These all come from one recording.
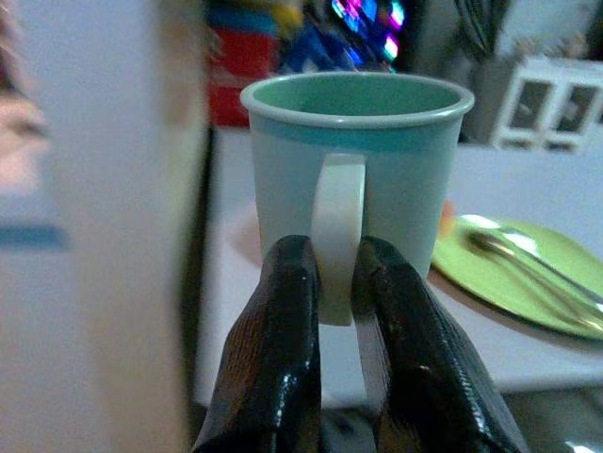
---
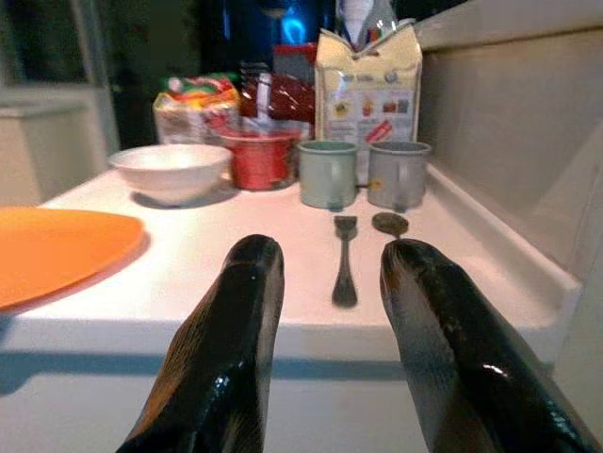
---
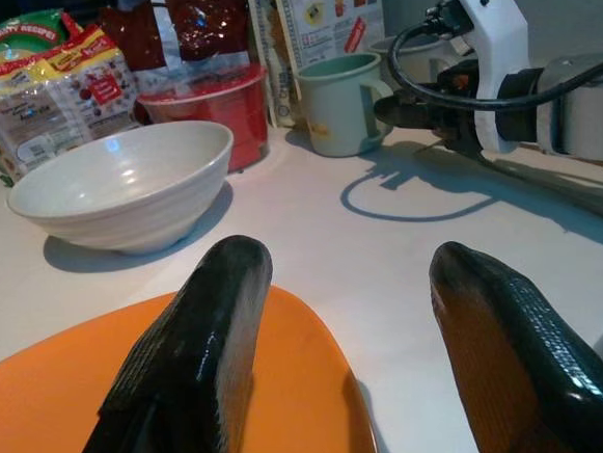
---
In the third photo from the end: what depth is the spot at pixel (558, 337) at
The spot at pixel (558, 337) sits about 32.4cm away.

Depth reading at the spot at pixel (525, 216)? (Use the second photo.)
Looks like 32.4cm.

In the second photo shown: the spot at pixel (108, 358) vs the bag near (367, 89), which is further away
The bag near (367, 89) is farther.

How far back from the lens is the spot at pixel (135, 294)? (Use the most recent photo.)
About 27.9cm from the camera.

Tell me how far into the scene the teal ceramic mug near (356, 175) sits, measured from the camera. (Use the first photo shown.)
10.2cm or so.

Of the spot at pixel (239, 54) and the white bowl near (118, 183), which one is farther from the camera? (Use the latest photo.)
The spot at pixel (239, 54) lies farther out.

